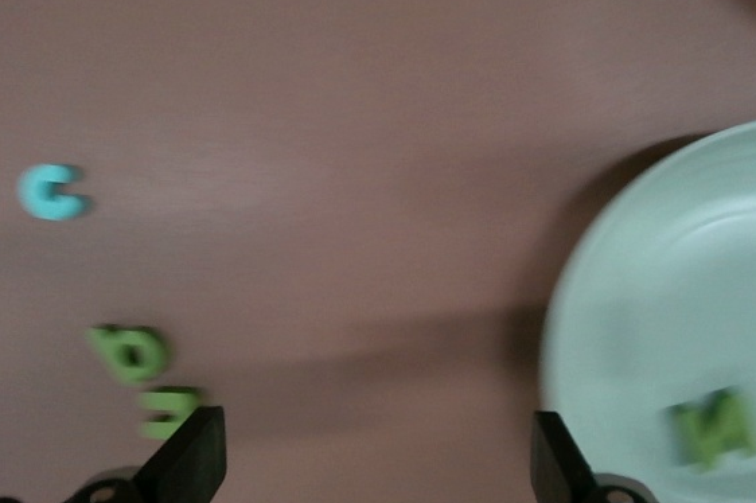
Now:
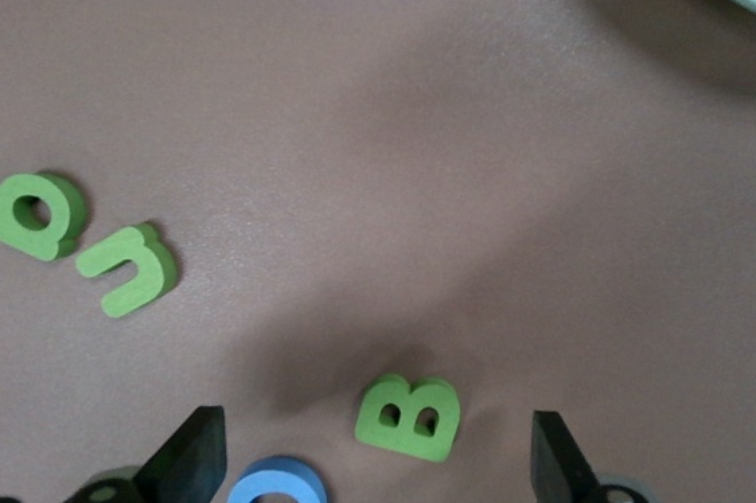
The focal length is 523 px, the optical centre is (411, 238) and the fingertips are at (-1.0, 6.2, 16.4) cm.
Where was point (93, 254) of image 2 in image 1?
[152, 399]
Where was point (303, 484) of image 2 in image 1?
out of view
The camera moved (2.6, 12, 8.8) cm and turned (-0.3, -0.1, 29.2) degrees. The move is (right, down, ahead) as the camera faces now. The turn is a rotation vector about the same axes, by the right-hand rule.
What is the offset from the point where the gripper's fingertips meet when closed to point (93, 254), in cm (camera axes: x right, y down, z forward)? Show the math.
In image 1: (152, 399)
Lens distortion: small
Corrected for the turn = (152, 399) rotated by (0.3, 0.1, -29.2) degrees = (264, 501)
Disparity in y = 501 - 254 = 247 px
Pixels from centre = 501 - 238 = 263 px
Depth = (focal length · move down - pixels from centre · move ahead) / disparity = (523 · 12 - 263 · 8.8) / 247 = (6276 - 2314.4) / 247 = 3961.6 / 247 = 16.0 cm
Right of the camera = (x - centre x) · depth / focal length = (93 - 411) · 16.0 / 523 = -9.7 cm
Down from the camera = (y - centre y) · depth / focal length = (254 - 238) · 16.0 / 523 = 0.5 cm
Offset = (right, down, depth) - fingertips = (-9.7, 0.5, 16.0) - (-1.0, 6.2, 16.4) = (-8.7, -5.7, -0.4) cm
Between the fingers? no
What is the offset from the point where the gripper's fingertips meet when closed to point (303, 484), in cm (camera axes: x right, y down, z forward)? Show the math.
In image 1: out of view, so can't triangulate
Depth ≈ 16.5 cm
Right of the camera = (x - centre x) · depth / focal length = (303 - 411) · 16.5 / 523 = -3.4 cm
Down from the camera = (y - centre y) · depth / focal length = (484 - 238) · 16.5 / 523 = 7.8 cm
Offset = (right, down, depth) - fingertips = (-3.4, 7.8, 16.5) - (-1.0, 6.2, 16.4) = (-2.4, 1.6, 0.1) cm
Between the fingers? maybe
